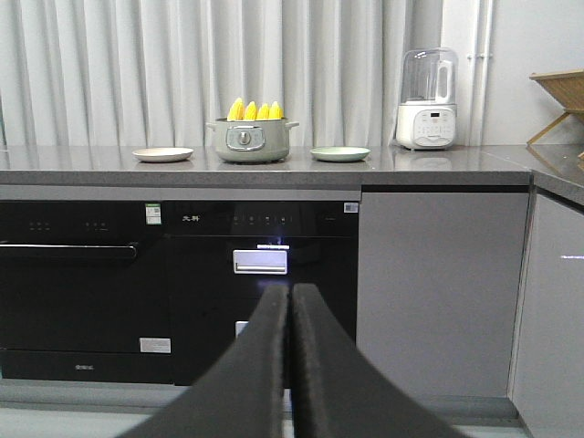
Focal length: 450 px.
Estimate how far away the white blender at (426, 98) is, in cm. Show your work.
True size ≈ 20.8 cm
Endpoints: (400, 98), (453, 99)
Size in pixels = √((453 − 400)² + (99 − 98)²) = 53 px
Distance = focal length × true size / size in pixels = 450 × 20.8 / 53 = 176.6 cm
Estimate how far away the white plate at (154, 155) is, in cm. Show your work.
True size ≈ 17.2 cm
Endpoints: (134, 155), (190, 155)
Size in pixels = 190 − 134 = 56 px
Distance = focal length × true size / size in pixels = 450 × 17.2 / 56 = 138.2 cm
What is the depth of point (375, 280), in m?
1.345
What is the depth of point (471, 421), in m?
1.444
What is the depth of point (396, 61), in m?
1.780
